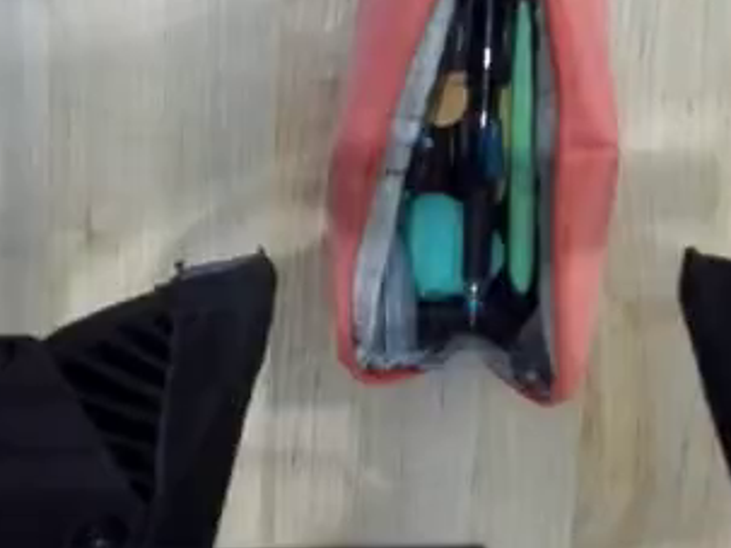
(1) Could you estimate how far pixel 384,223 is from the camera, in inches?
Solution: It's roughly 11.2 inches from the lens.
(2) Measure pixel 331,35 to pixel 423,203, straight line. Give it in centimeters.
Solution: About 8.1 centimeters, straight-line.
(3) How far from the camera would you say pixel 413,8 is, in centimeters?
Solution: The depth is 27.3 centimeters.
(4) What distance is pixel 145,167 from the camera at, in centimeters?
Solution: About 37.3 centimeters from the camera.
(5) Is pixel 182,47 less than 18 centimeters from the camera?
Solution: no
